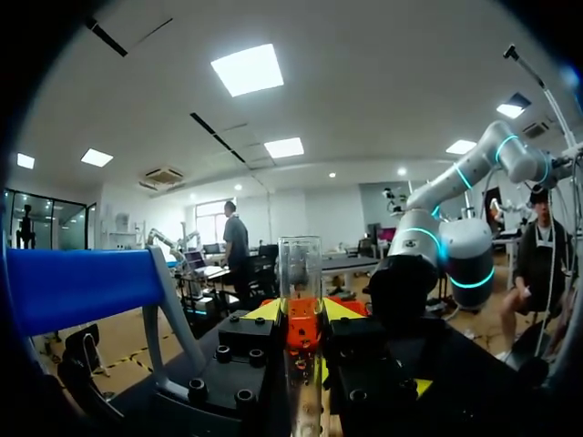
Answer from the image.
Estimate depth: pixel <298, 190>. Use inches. about 211 in
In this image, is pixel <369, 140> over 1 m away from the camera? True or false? true
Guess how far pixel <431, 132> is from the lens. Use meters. about 2.53 m
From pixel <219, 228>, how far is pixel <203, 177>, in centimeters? about 194 cm
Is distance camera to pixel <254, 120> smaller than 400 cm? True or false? true
